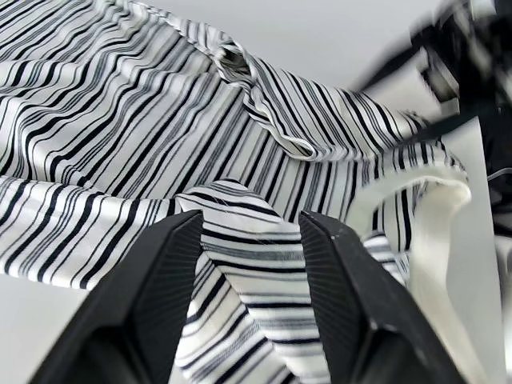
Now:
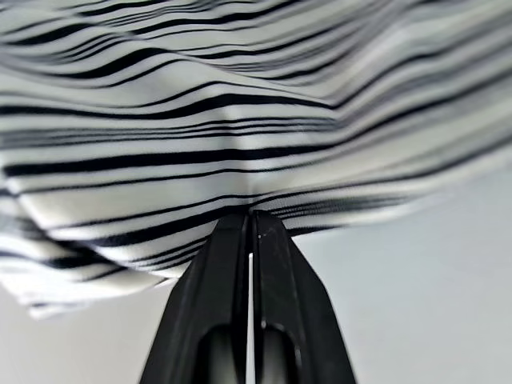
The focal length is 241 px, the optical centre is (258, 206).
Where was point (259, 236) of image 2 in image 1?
on the gripper
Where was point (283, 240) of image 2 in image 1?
on the gripper
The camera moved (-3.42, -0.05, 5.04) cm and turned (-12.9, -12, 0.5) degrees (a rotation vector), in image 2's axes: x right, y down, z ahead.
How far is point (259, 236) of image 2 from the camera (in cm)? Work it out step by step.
In image 1: it moves with the camera, so can't triangulate
Depth by eye ~ 7.2 cm
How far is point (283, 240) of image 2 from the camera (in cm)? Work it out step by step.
In image 1: it moves with the camera, so can't triangulate
Depth by eye ~ 7.1 cm
